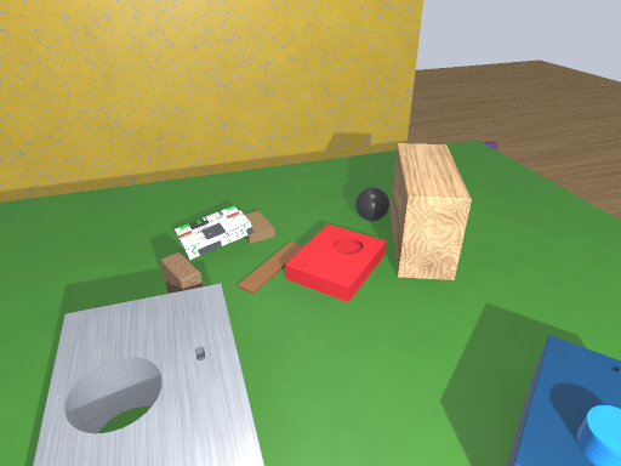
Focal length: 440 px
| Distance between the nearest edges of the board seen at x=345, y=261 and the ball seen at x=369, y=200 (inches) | 1.6 inches |
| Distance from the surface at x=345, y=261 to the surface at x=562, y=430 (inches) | 8.9 inches |
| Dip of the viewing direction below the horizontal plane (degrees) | 32 deg |
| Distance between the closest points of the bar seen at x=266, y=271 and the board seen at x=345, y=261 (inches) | 0.4 inches |
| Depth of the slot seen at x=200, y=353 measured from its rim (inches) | 0.4 inches |
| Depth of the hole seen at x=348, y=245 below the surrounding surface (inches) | 0.2 inches |
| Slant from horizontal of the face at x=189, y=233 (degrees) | 9 deg |
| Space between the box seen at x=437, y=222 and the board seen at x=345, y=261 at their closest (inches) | 0.4 inches |
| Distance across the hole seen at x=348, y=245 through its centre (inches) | 1.2 inches |
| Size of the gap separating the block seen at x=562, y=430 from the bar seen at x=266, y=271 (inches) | 9.3 inches |
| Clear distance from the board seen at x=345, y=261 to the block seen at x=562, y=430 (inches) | 6.1 inches |
